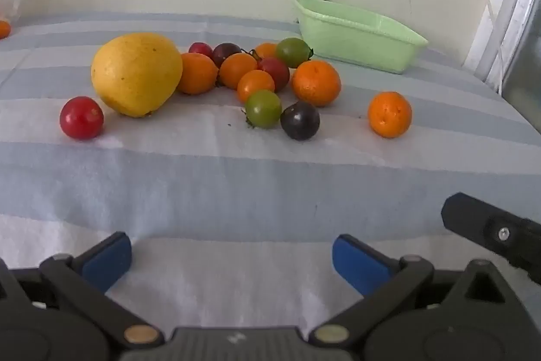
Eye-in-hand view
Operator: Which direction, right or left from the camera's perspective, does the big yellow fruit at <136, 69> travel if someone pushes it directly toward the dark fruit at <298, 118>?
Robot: Right.
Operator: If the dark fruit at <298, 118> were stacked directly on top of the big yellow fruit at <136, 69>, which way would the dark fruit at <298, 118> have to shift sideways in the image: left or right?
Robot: Left.
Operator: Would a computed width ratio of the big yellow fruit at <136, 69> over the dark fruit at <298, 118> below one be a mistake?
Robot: Yes.
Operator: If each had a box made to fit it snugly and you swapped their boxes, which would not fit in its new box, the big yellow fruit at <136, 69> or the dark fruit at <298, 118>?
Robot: The big yellow fruit.
